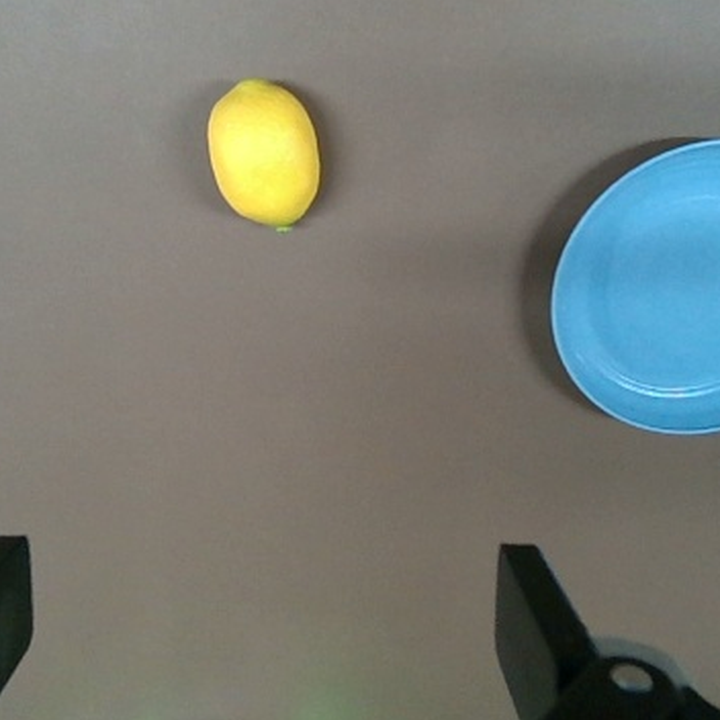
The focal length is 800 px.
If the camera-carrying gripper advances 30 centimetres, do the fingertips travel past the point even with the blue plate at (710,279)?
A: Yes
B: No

B

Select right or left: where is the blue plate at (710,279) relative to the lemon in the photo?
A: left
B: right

B

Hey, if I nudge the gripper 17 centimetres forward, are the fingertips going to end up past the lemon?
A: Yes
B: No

B

